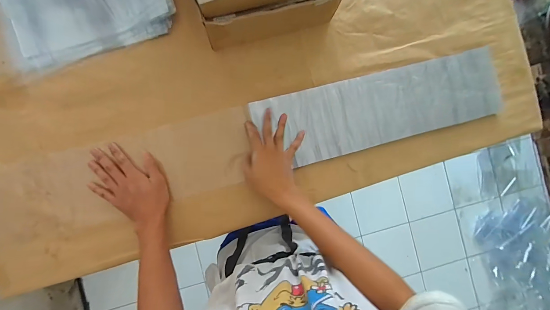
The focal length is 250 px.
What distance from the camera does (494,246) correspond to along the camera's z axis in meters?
1.411

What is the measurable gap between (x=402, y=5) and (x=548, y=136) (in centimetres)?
167.7

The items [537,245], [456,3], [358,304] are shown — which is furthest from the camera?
[537,245]

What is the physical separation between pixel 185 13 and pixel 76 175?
1.190 feet

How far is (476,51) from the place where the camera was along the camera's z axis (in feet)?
1.783

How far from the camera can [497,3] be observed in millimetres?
550

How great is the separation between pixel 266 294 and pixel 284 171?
21.6 cm

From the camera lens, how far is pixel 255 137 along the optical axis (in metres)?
0.483

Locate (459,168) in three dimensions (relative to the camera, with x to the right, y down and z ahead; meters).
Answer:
(1.067, 0.081, 1.439)

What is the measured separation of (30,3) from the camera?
0.471 m

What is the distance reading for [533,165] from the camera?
1462 mm

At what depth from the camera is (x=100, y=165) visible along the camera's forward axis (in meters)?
0.480

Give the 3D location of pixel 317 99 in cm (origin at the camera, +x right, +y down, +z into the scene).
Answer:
(8.7, -11.4, 51.6)

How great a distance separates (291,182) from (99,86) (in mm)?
404

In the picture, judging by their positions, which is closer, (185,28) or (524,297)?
(185,28)

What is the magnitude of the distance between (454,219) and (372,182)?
1255 mm

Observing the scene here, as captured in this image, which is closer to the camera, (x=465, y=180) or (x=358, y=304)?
(x=358, y=304)

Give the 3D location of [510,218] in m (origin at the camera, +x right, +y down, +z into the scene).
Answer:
(1.340, 0.364, 1.406)

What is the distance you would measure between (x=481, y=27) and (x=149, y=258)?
816 mm

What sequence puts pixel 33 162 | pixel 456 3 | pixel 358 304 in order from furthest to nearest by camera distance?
1. pixel 456 3
2. pixel 33 162
3. pixel 358 304

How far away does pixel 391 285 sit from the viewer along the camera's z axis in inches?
13.94

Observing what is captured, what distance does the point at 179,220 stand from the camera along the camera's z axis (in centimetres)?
49.0

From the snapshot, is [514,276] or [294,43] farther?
[514,276]
